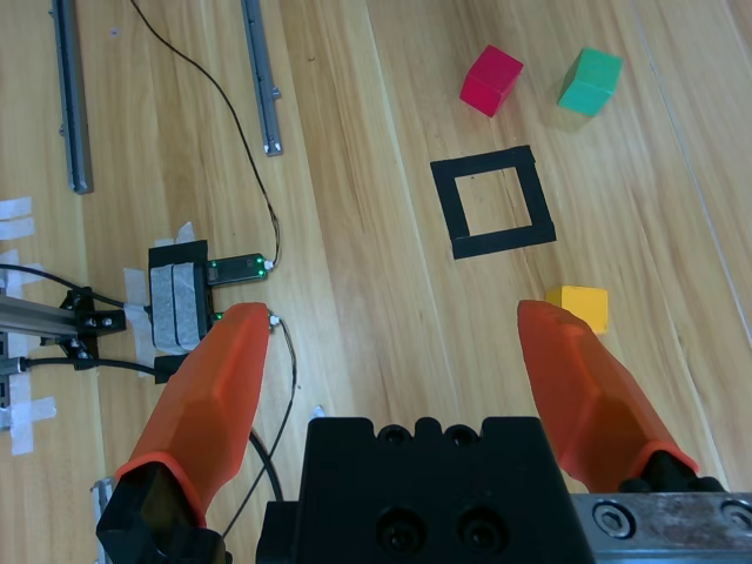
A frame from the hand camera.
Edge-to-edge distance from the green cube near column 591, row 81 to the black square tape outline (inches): 2
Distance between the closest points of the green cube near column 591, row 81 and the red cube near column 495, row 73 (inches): 2
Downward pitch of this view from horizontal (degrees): 78
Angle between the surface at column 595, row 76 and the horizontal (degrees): 1
